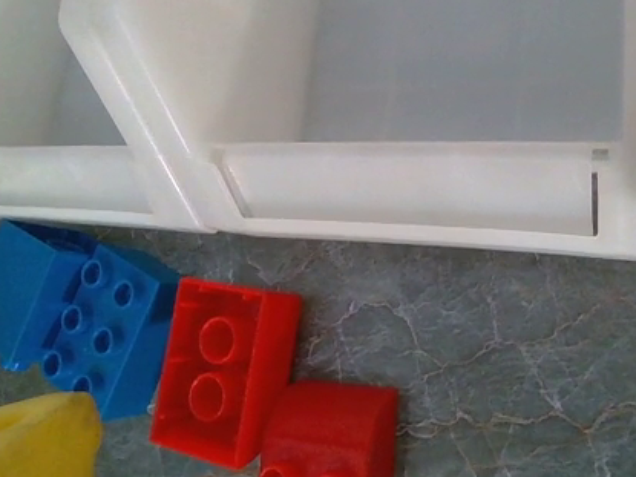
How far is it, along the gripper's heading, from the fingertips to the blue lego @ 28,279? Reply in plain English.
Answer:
Roughly 3.6 inches ahead of the tips.
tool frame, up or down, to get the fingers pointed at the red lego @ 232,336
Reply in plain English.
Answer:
It's down in the gripper's frame.
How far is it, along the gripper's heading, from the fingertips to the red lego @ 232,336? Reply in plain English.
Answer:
Roughly 2.7 inches ahead of the tips.
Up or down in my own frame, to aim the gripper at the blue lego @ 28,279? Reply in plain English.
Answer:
It's down.
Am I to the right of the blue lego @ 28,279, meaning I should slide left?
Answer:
Yes.
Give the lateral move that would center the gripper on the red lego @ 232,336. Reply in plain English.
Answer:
Something like 1.9 inches left.
